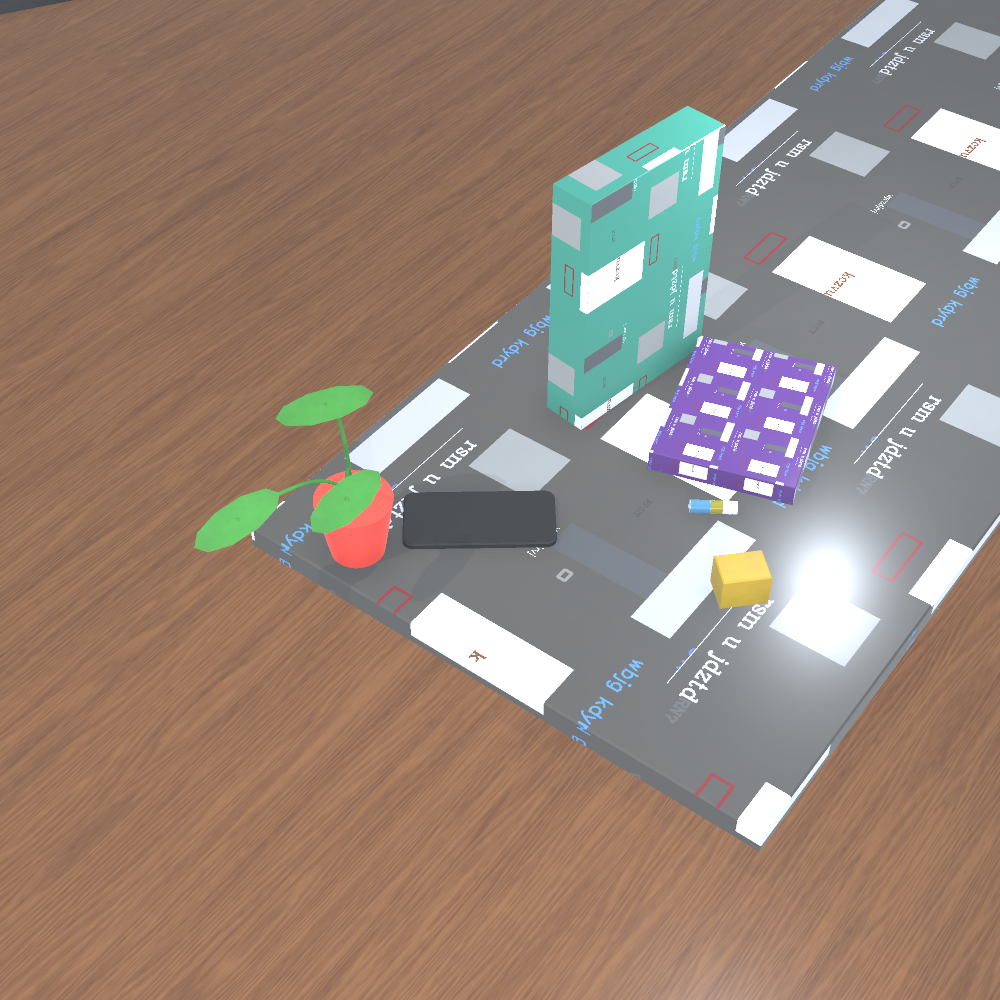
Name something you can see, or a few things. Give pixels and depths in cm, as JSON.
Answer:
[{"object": "block", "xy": [741, 579], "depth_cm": 152.4}, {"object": "box", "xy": [743, 419], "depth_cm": 170.4}]

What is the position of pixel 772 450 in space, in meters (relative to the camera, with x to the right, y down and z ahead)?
(0.291, -0.053, 1.670)

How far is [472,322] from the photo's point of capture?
9.972ft

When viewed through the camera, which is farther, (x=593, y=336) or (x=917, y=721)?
(x=917, y=721)

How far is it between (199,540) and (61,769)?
1.025 m

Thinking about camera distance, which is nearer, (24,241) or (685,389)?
(685,389)

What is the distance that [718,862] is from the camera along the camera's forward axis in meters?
2.204

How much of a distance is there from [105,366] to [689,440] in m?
1.595

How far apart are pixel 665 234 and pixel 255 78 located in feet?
7.458

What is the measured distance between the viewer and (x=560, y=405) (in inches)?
68.28

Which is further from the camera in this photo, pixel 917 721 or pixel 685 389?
pixel 917 721

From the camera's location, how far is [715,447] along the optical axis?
1.673 meters

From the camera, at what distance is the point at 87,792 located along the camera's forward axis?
228.7 centimetres

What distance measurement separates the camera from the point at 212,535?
4.692 ft

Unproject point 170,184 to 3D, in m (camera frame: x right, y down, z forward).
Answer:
(-0.709, -0.679, 3.367)

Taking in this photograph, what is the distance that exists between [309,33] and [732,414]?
2.456 m

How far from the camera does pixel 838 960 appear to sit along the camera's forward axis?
6.886 feet

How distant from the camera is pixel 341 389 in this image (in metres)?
1.444
